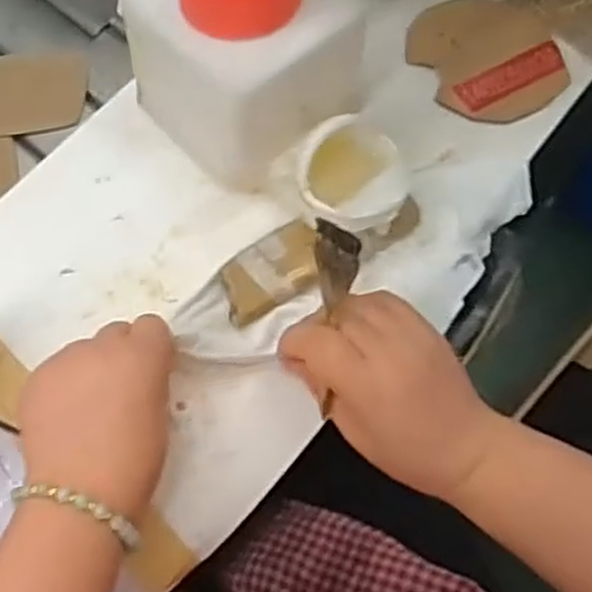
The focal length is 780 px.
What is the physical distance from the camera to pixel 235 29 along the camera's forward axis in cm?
43.2

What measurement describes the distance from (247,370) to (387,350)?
9.5 centimetres

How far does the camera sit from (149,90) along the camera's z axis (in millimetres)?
519

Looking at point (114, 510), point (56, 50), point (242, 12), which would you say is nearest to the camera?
point (114, 510)

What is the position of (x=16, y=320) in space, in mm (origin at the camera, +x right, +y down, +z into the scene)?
(-181, 15, 487)

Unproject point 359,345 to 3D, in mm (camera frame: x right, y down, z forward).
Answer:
(31, 25, 439)

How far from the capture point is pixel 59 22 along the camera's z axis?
0.634 metres

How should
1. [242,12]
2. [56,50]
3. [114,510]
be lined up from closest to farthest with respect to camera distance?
[114,510]
[242,12]
[56,50]

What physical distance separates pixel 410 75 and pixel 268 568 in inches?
15.20

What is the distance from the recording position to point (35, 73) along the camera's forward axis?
61.2 cm

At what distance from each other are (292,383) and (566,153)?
0.956 meters

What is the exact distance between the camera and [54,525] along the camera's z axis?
0.364 m

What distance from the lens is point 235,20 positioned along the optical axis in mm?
429

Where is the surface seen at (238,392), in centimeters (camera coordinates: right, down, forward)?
(-3.8, 5.7, 48.6)

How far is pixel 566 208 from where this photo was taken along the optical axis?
131.7 centimetres

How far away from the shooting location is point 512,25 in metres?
0.598

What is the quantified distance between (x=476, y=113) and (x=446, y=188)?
0.224ft

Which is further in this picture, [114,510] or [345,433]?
[345,433]

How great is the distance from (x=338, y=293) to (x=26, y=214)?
22.4 cm

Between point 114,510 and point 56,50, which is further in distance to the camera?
point 56,50

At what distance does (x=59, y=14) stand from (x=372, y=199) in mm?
346

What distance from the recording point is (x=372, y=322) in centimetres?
45.2
